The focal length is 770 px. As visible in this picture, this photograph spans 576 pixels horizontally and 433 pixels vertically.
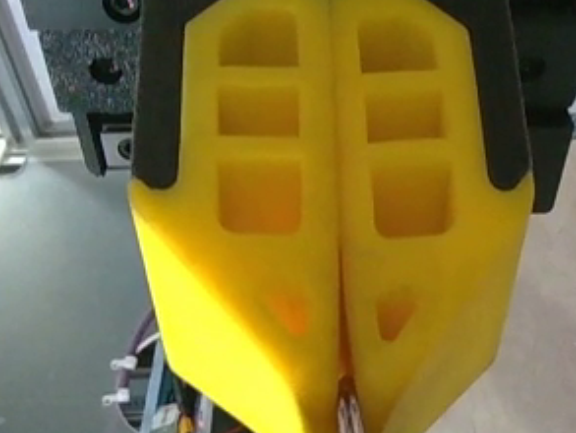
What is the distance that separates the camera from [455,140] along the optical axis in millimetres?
97

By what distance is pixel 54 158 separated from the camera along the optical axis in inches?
29.49

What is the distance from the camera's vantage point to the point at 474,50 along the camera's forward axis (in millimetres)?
105

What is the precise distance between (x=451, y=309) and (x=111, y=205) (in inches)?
24.71

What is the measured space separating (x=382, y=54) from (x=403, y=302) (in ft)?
0.127

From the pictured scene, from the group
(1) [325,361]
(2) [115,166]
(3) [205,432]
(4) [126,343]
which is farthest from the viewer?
(4) [126,343]

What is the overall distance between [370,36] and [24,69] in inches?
27.08

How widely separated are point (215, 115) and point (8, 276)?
0.582 metres

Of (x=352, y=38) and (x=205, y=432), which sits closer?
(x=352, y=38)

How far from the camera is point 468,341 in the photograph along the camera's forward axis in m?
0.094

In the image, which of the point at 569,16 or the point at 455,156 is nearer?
the point at 455,156

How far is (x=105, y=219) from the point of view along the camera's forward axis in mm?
679

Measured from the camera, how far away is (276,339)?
0.286ft

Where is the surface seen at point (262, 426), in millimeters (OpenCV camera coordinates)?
(-3, 26, 97)

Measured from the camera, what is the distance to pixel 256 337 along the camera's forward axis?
0.287ft

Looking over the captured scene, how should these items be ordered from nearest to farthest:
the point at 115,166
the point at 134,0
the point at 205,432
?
the point at 134,0 → the point at 115,166 → the point at 205,432

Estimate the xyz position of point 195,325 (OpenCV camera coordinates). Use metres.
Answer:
(-0.011, 0.013, 0.097)

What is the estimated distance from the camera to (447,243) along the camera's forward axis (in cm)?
9.1

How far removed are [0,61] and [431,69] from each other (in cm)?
68.3

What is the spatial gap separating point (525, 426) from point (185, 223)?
0.451 m

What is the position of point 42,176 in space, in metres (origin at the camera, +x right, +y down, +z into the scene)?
(-0.221, -0.036, 0.732)

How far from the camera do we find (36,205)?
702 millimetres

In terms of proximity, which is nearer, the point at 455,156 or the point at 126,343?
the point at 455,156
